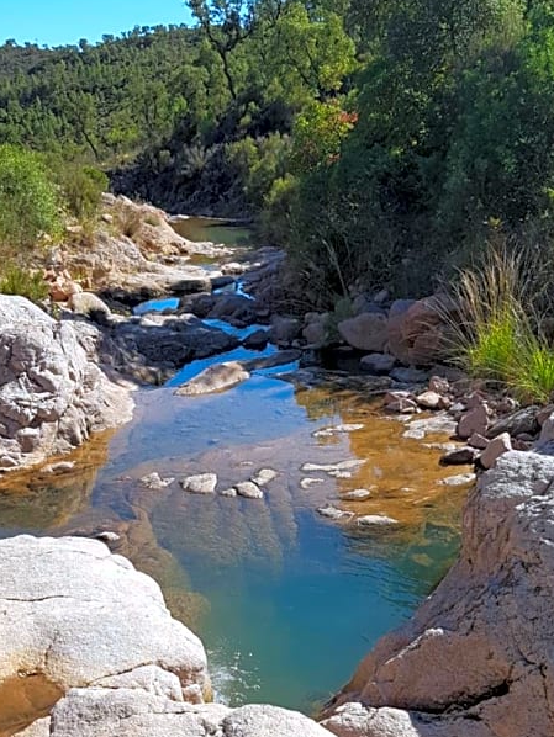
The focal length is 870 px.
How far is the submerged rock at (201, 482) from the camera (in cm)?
844.5
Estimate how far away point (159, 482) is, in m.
8.641
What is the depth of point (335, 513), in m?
7.631
